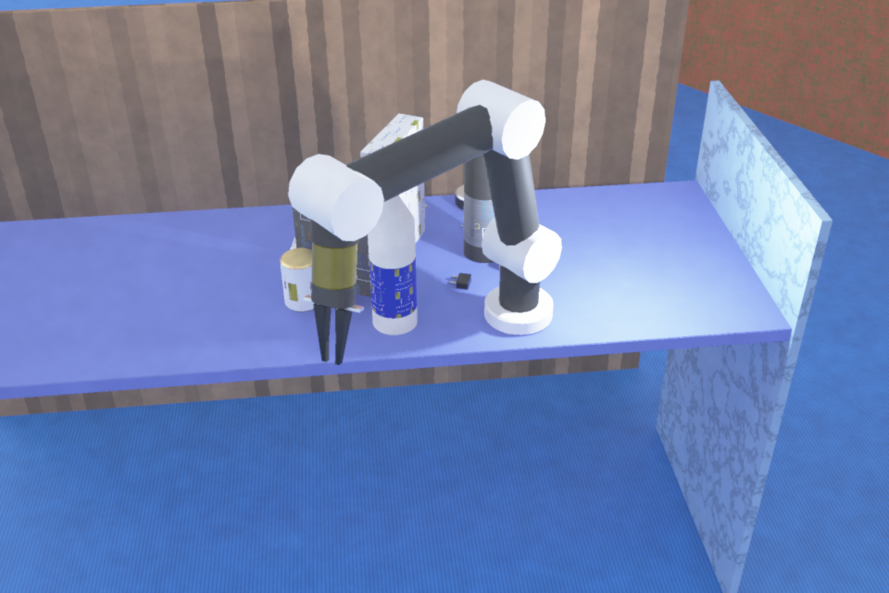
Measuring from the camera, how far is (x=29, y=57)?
237.1 cm

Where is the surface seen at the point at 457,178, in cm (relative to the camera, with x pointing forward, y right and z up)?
(268.5, 3.6, 31.5)

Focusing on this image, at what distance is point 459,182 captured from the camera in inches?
106.05

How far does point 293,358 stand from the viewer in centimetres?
189.5

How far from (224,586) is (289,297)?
2.919 ft

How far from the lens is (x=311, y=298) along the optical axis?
1631mm

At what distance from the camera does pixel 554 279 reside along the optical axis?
6.897ft

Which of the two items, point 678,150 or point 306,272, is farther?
point 678,150

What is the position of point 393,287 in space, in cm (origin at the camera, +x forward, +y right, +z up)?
(188.6, -9.6, 1.6)

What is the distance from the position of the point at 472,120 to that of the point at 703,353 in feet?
3.648

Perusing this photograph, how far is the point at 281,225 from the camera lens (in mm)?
2282

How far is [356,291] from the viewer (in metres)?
2.058

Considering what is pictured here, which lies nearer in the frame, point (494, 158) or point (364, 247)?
point (494, 158)

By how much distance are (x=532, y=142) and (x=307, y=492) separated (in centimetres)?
140.1

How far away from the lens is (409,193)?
211.9cm

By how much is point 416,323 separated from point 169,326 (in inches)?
19.15
